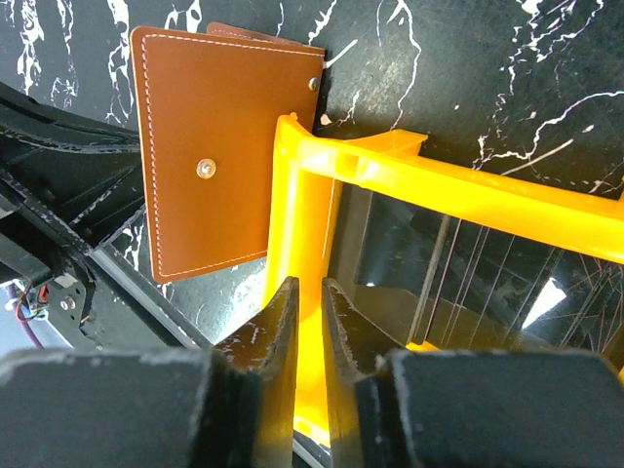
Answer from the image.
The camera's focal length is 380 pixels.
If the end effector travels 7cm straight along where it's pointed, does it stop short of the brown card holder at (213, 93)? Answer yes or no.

no

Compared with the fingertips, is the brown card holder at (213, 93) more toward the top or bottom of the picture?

top

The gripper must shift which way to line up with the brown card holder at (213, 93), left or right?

left

